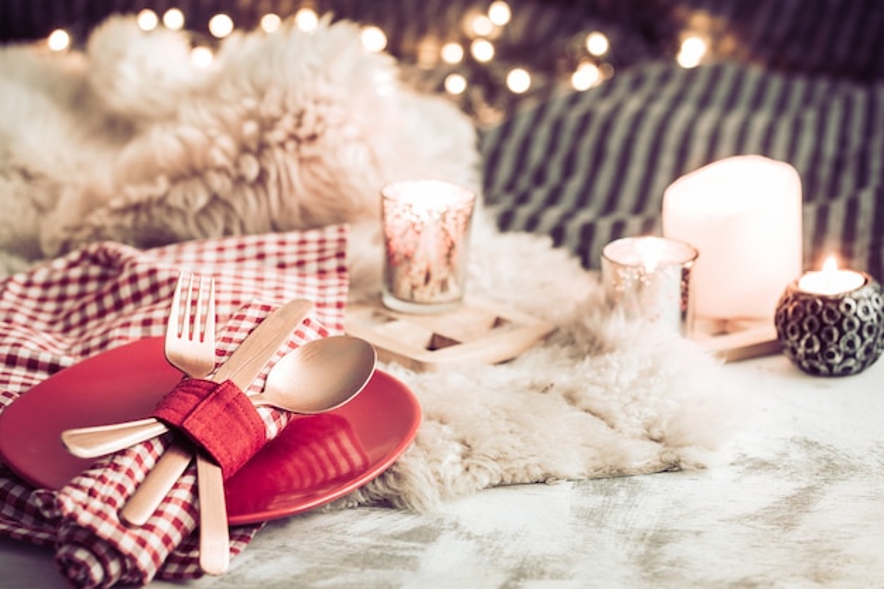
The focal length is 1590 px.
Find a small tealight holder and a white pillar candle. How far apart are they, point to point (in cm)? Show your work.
Small tealight holder: pixel (425, 245), depth ~ 107.1 cm
White pillar candle: pixel (739, 233), depth ~ 104.8 cm
Offset in the image plane ~ 20.7 cm
Depth offset = 107.1 - 104.8 = 2.3 cm
Total distance = sqrt(offset in the image plane**2 + depth offset**2) = sqrt(20.7**2 + 2.3**2) = 20.8 cm
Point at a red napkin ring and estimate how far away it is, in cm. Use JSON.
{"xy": [215, 420], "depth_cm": 82.4}
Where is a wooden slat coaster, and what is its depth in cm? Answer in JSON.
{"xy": [446, 334], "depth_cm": 104.7}
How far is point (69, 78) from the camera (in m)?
1.319
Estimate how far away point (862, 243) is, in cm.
121.6
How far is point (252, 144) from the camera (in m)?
1.162
